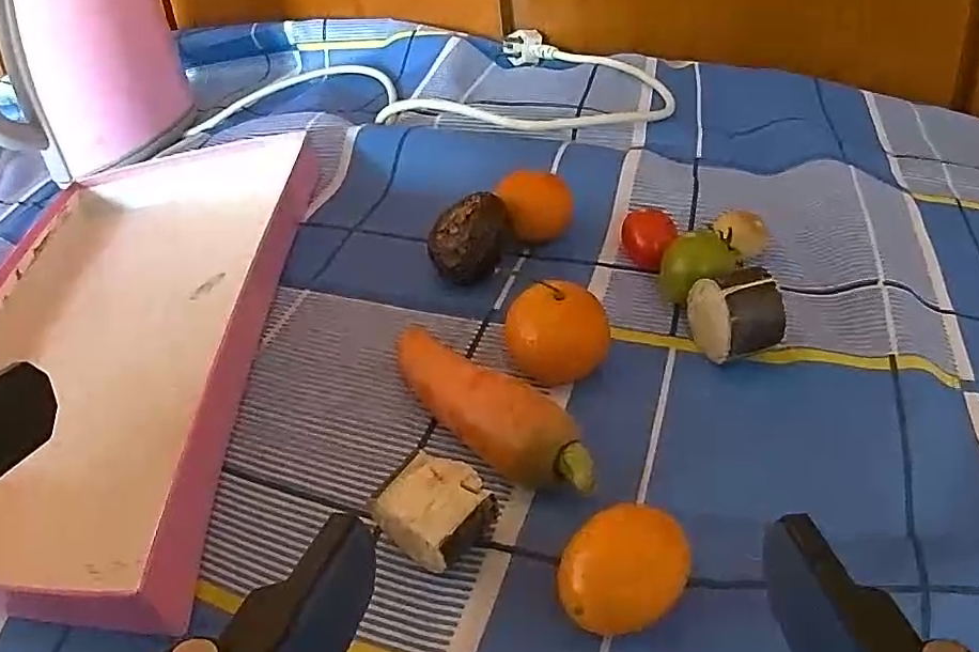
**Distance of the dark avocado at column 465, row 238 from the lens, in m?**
approximately 0.282m

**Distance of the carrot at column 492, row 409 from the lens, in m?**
approximately 0.209m

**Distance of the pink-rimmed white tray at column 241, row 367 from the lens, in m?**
approximately 0.239m

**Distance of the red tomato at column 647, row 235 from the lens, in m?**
approximately 0.292m

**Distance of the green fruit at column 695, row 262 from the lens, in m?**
approximately 0.267m

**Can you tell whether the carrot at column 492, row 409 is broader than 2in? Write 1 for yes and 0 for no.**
0

